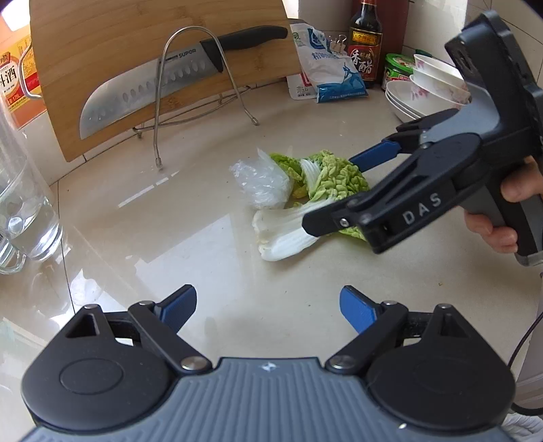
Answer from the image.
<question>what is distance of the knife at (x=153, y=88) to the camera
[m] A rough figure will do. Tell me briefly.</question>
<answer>The range from the camera to the knife at (x=153, y=88) is 0.23 metres.</answer>
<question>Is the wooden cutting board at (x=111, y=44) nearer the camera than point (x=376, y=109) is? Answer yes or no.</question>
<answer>yes</answer>
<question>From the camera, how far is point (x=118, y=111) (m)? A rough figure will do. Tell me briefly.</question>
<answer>The depth of point (x=118, y=111) is 0.22 metres.</answer>
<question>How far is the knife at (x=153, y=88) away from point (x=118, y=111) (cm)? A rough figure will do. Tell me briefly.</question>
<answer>Measured in 3D, the distance from the knife at (x=153, y=88) to point (x=118, y=111) is 5 centimetres.</answer>
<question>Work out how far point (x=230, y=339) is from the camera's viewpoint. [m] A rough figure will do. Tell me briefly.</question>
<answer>In this image, the depth of point (x=230, y=339) is roughly 0.16 metres.</answer>
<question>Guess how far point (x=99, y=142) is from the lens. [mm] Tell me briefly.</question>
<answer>The camera is separated from point (x=99, y=142) by 226 millimetres.</answer>
